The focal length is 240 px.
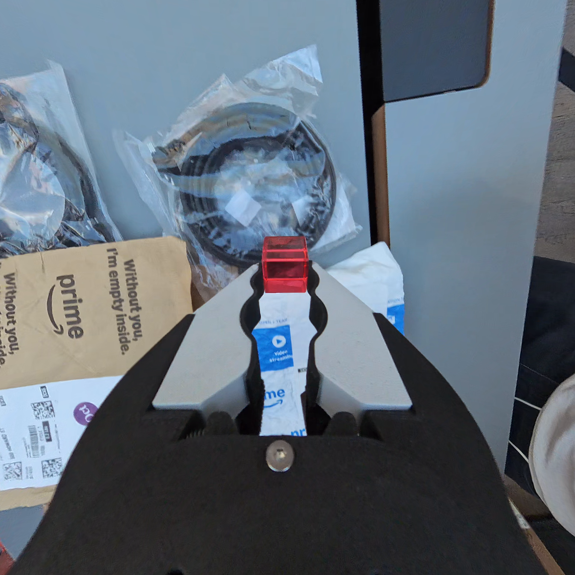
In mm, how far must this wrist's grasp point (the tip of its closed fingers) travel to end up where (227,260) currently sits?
87

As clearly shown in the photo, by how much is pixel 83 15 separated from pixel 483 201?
0.392 m

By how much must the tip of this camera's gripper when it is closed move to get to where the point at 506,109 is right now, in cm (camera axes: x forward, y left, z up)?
(7.3, -20.5, 15.2)

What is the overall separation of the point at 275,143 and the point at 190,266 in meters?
0.122

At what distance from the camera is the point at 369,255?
249mm

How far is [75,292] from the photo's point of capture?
22.3 centimetres

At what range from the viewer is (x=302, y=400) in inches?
10.64

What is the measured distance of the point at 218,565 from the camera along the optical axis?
0.038 meters

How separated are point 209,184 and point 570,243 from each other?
1.709 m

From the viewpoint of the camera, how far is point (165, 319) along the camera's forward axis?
8.86 inches

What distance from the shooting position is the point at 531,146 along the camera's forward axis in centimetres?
23.5

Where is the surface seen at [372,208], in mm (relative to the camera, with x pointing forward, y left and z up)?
(263, -92, 86)

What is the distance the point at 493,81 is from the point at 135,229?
0.363 metres

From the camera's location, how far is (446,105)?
8.78 inches

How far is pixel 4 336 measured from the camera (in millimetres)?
224

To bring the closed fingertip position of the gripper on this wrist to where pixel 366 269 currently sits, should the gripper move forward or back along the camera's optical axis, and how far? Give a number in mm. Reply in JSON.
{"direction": "forward", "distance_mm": 87}

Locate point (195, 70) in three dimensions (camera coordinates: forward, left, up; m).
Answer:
(0.208, 0.079, 0.187)

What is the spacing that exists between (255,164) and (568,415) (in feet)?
1.568

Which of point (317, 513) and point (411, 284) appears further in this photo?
point (411, 284)

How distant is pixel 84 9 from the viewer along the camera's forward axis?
19.3cm

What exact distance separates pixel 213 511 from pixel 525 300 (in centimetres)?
37.5

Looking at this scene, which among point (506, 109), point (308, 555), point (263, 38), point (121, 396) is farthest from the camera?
point (506, 109)

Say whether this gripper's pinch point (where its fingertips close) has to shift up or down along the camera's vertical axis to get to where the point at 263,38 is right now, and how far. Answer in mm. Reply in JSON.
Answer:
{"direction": "up", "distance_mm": 196}

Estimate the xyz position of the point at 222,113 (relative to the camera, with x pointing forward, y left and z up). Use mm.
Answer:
(176, 48, 127)

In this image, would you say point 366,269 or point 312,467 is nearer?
point 312,467

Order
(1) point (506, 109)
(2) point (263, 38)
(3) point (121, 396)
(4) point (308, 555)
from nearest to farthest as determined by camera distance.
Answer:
1. (4) point (308, 555)
2. (3) point (121, 396)
3. (2) point (263, 38)
4. (1) point (506, 109)

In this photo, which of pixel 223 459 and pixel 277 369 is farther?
pixel 277 369
